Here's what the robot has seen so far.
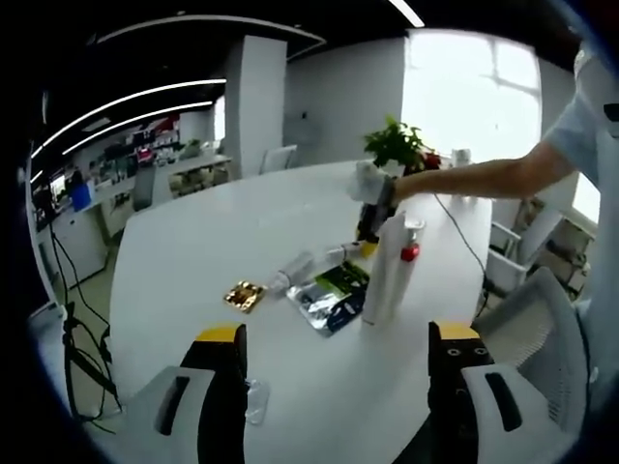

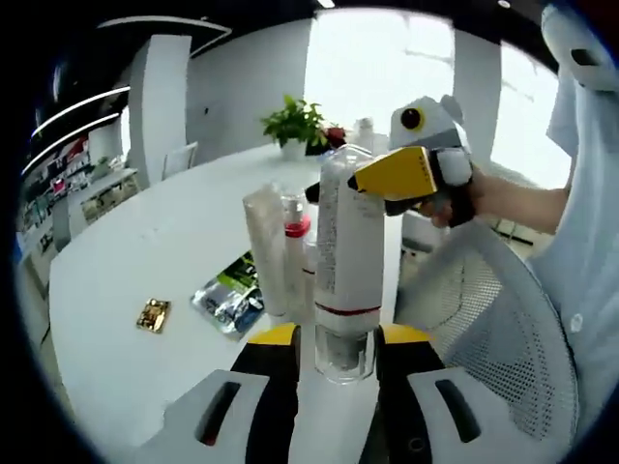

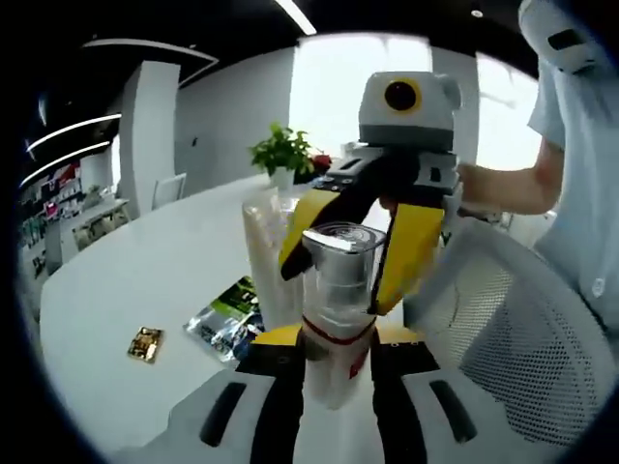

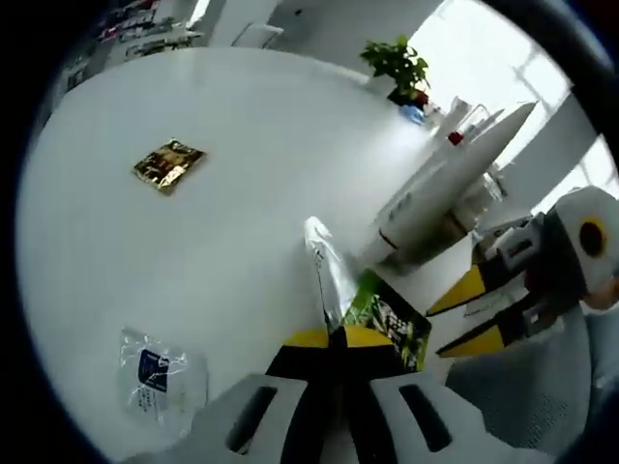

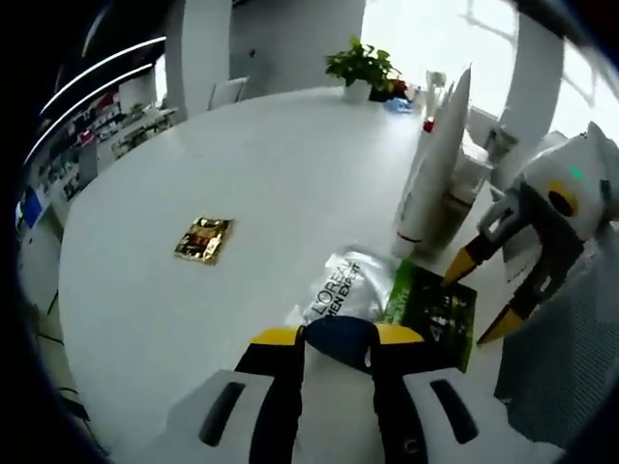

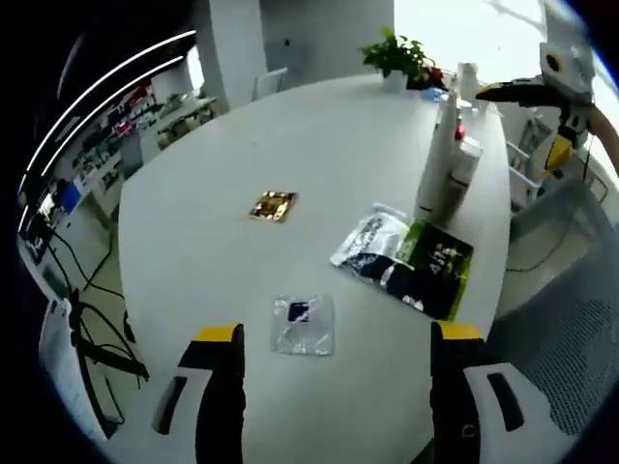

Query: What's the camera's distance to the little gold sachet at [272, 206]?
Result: I'd estimate 12.1 inches.
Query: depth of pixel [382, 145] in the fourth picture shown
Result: Approximately 14.6 inches.
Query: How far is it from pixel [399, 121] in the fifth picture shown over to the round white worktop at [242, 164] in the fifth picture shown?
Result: Just about 23.6 inches.
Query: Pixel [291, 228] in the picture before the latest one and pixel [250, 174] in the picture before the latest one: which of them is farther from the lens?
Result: Pixel [250, 174] in the picture before the latest one, it's more distant.
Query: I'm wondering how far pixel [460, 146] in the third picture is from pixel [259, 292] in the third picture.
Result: roughly 99.8 inches
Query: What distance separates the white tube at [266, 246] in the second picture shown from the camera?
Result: The white tube at [266, 246] in the second picture shown sits about 6.8 inches away.
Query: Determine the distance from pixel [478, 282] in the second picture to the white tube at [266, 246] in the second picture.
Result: ~9.4 inches
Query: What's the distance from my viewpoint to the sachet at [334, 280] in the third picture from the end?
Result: It's 5.8 inches away.
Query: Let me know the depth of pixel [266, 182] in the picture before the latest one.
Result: 11.1 inches.
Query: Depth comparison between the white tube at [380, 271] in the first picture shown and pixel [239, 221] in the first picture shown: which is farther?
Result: Pixel [239, 221] in the first picture shown is the more distant one.
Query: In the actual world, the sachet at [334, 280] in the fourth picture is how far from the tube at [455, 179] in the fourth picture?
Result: roughly 4.3 inches
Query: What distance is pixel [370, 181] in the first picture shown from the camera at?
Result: About 13.6 inches.
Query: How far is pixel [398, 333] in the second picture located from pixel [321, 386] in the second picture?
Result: Estimated: 6.3 inches.
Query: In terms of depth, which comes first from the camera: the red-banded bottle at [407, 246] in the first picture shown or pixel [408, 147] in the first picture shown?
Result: That would be the red-banded bottle at [407, 246] in the first picture shown.
